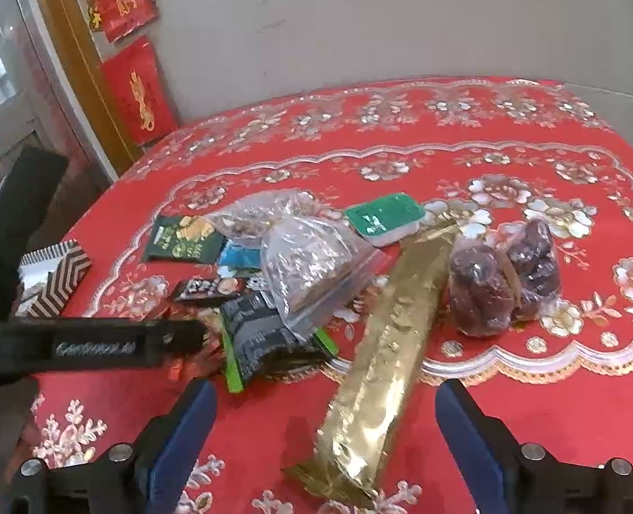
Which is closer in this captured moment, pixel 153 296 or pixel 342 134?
pixel 153 296

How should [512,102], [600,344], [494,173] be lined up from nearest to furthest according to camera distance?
[600,344]
[494,173]
[512,102]

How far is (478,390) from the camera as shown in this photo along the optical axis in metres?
0.153

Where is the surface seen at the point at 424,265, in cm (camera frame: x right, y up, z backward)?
(6.3, -0.4, -19.3)

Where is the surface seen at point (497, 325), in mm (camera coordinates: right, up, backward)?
(95, -34, -160)

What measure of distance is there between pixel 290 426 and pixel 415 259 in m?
0.120

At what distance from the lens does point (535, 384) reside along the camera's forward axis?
14.5 centimetres

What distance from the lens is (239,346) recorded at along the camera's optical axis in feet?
0.579

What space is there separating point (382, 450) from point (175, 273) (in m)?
0.239

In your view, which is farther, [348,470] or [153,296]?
[153,296]

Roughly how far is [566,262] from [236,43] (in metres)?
0.684

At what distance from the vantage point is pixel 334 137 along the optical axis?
42.4 centimetres

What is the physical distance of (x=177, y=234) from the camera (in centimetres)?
31.2

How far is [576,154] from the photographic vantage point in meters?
0.287

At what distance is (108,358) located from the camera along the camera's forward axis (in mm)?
118

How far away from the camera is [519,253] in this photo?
0.165 metres

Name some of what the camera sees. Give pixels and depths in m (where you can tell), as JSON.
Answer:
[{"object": "black-green packet", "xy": [264, 342], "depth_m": 0.173}, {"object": "clear bag", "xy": [308, 257]}, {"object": "green-lidded tin", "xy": [384, 218], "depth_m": 0.246}, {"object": "long gold packet", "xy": [382, 359], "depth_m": 0.149}]

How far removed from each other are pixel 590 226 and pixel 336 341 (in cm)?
22.1
